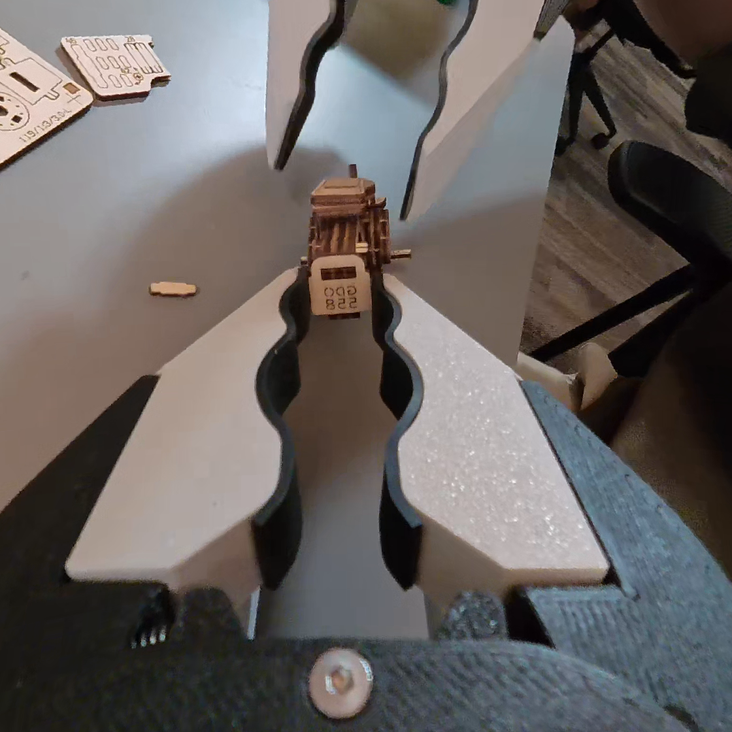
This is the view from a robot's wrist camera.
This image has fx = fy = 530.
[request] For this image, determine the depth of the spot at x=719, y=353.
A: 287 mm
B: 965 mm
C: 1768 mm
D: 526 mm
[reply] A: 287 mm
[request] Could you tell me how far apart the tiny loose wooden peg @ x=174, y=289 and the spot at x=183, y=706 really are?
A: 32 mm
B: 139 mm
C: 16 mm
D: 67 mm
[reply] B: 139 mm
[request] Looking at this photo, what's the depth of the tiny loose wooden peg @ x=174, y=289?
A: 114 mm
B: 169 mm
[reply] B: 169 mm
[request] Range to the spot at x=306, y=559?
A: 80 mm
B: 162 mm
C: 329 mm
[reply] B: 162 mm
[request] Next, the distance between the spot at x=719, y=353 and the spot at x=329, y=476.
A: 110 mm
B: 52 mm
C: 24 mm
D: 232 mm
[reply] D: 232 mm
